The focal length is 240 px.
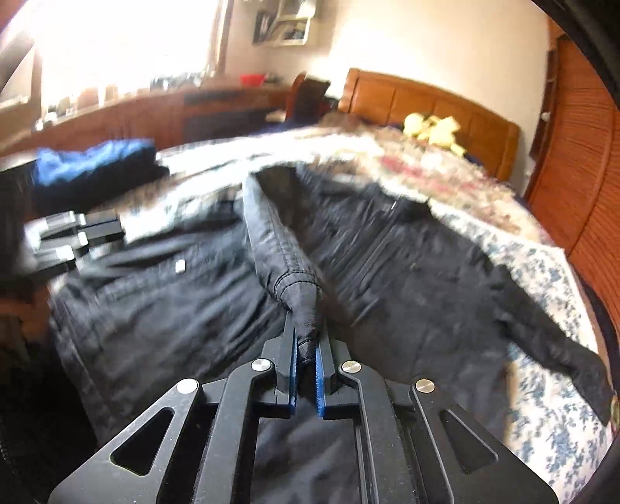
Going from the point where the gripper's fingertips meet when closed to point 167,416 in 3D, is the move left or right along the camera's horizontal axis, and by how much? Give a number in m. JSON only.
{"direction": "left", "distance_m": 0.043}

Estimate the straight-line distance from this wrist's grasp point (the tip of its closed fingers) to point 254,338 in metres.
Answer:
0.10

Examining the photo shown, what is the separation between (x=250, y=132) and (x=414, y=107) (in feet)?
4.09

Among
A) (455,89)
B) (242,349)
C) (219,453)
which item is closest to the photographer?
(219,453)

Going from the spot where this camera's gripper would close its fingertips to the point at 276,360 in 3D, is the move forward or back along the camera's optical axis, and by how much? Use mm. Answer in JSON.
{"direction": "back", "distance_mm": 47}

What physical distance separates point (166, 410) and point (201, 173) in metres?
0.61

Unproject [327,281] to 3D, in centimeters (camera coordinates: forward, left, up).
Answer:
(29.9, -3.1, -3.0)

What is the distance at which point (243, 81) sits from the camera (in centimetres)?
153.9

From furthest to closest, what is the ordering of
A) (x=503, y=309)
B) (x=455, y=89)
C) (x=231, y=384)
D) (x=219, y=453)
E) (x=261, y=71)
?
(x=261, y=71)
(x=455, y=89)
(x=503, y=309)
(x=231, y=384)
(x=219, y=453)

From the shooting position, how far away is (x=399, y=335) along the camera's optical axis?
0.24 metres

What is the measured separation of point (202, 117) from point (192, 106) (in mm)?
102

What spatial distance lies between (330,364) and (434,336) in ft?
0.72

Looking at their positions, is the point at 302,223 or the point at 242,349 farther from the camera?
the point at 302,223

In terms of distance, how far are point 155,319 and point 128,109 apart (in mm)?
1135

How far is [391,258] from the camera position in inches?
14.40

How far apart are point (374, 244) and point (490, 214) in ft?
2.03

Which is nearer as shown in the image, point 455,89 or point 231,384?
point 231,384

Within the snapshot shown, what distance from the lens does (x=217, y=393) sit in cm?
6.6

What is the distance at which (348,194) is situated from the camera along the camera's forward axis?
1.683 ft

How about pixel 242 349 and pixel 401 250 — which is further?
pixel 401 250

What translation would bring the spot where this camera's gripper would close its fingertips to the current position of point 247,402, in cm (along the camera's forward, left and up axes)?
(-7.0, 1.7, -0.6)

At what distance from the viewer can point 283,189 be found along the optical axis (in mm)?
455

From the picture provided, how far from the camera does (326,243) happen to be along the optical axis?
14.74 inches

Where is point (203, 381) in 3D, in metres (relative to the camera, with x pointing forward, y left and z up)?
(0.160, 0.079, -0.099)

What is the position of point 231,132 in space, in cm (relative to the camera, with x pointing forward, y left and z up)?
(141.2, 48.3, 84.4)

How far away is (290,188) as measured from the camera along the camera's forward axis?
473 mm

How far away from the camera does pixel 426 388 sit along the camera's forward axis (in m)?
0.06
